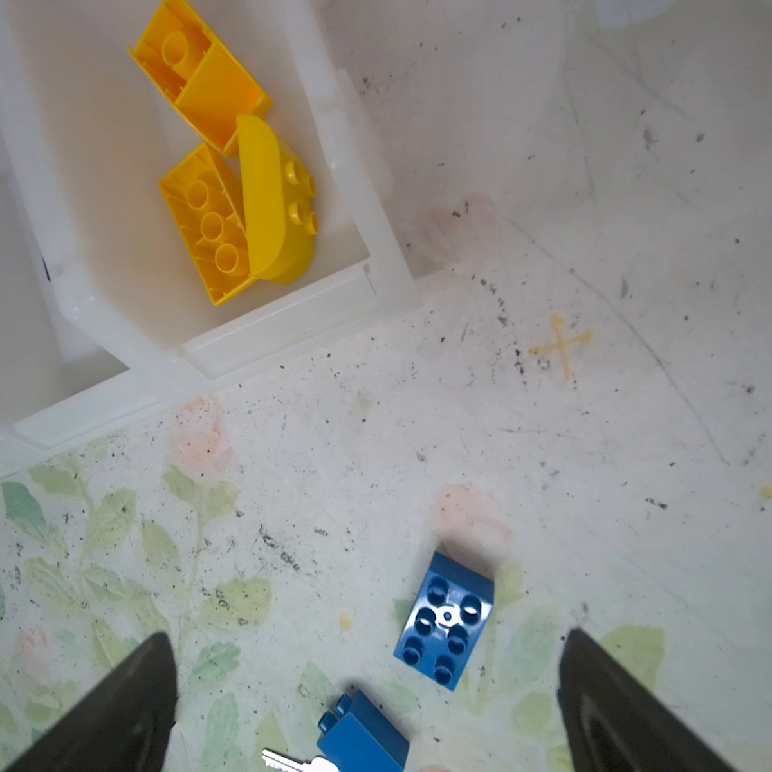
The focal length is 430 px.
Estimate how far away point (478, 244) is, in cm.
19.5
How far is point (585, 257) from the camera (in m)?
0.183
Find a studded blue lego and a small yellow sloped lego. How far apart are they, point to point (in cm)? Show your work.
Studded blue lego: pixel (453, 604), depth ≈ 19.8 cm
Small yellow sloped lego: pixel (183, 57), depth ≈ 18.5 cm
Difference in the image plane ≈ 25.3 cm
Depth difference = 19.8 − 18.5 = 1.3 cm
Straight-line distance = √(difference in the image plane² + depth difference²) = √(25.3² + 1.3²) = 25.3 cm
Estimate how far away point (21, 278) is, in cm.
26.3
